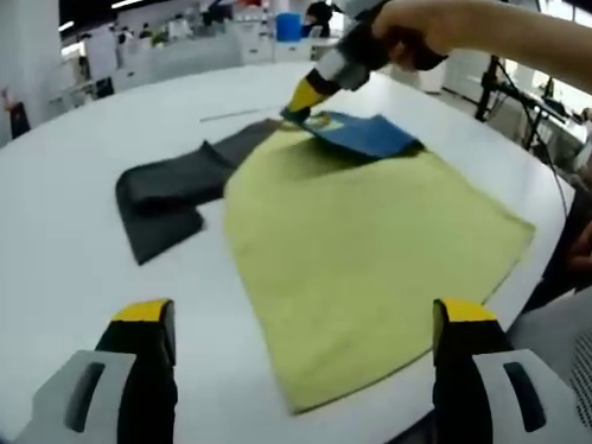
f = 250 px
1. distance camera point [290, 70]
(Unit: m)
around 0.833 m
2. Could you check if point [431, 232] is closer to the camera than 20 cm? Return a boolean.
false
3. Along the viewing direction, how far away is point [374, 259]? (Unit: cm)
around 23.5 cm
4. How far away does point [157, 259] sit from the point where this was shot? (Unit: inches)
around 9.3 in
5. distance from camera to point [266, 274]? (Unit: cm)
around 22.6 cm
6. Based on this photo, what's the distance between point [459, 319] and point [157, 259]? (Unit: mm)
around 263 mm
